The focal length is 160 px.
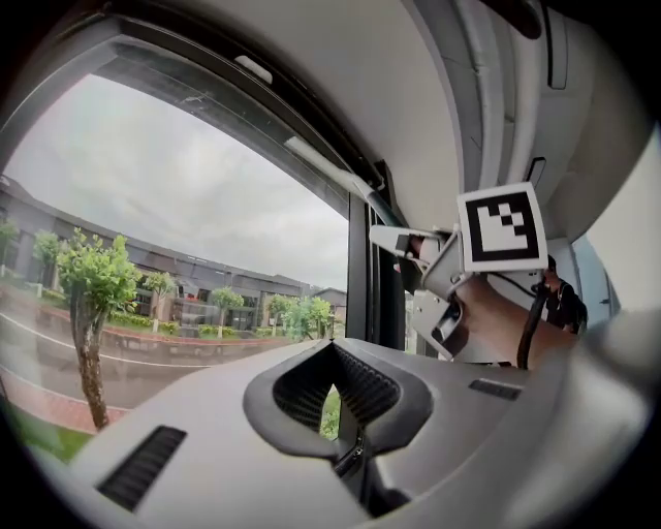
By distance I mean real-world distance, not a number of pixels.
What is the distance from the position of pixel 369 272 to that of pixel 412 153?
48.0 cm

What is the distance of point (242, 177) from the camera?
0.773 feet

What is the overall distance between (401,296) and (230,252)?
36.0 centimetres

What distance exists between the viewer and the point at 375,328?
311 mm

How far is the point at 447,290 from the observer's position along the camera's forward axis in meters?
0.108

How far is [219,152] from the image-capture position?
7.89 inches

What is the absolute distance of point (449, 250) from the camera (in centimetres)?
10.7

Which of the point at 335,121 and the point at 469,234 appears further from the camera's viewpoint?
the point at 335,121

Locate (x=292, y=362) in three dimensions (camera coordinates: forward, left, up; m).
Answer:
(0.073, 0.020, -0.052)

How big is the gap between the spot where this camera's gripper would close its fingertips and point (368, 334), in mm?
226

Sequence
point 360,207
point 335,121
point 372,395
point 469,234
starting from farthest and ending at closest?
point 360,207
point 335,121
point 469,234
point 372,395

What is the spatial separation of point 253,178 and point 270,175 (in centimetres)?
3.8

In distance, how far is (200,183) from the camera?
184 millimetres

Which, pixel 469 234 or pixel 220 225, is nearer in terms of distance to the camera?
pixel 469 234

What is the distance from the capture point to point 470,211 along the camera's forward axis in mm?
90

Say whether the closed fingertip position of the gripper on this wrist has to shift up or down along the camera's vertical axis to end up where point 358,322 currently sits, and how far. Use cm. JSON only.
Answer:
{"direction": "down", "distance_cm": 7.2}

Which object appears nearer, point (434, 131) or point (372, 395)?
point (372, 395)

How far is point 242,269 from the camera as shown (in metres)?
0.233

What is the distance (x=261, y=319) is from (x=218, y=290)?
0.286ft

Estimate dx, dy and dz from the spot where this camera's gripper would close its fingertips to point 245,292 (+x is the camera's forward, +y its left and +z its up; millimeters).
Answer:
(124, 147, 5)

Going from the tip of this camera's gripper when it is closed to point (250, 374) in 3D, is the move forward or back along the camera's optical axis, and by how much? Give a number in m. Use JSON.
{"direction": "back", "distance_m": 0.052}

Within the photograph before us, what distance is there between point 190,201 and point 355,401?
299 millimetres

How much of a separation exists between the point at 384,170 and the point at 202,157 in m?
0.492

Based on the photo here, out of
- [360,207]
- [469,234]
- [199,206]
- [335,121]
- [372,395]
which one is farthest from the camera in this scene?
[360,207]

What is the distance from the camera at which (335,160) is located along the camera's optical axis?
0.402m

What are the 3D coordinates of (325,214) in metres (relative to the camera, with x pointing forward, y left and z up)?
(0.393, 0.013, 0.127)

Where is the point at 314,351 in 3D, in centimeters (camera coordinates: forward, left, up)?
(8.6, 1.0, -5.3)
